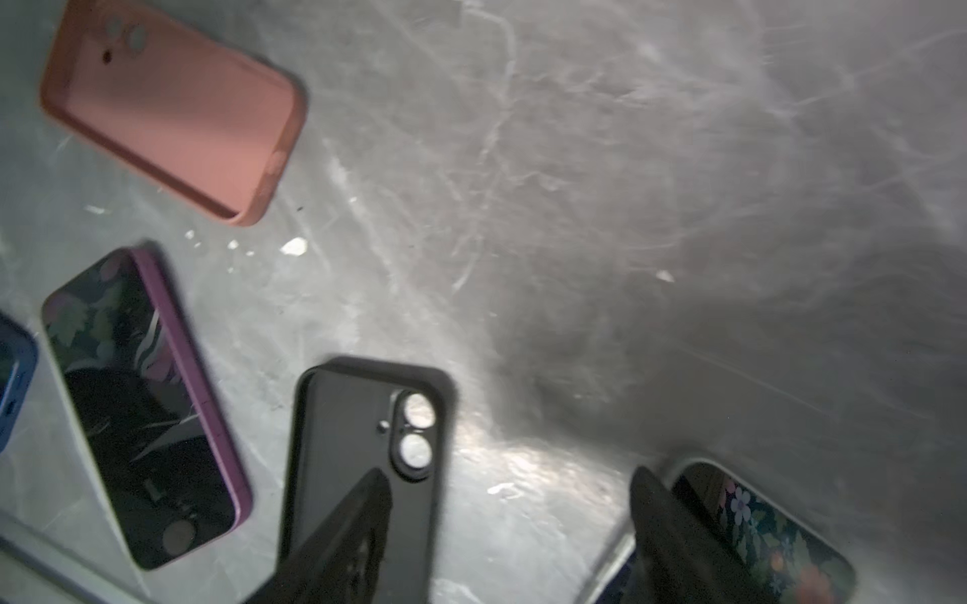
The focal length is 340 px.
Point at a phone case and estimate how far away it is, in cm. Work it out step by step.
Pixel: (199, 116)
Opposite edges: (134, 169), (202, 34)
Span in pixels = sqrt((202 - 134)^2 + (169 - 34)^2) = 151 px
True span ≈ 7.7 cm
Distance from the camera = focal length * true span / span in pixels = 340 * 7.7 / 151 = 17.3 cm
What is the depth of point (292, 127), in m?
0.17
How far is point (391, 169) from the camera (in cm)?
16.4
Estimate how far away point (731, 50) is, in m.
0.14
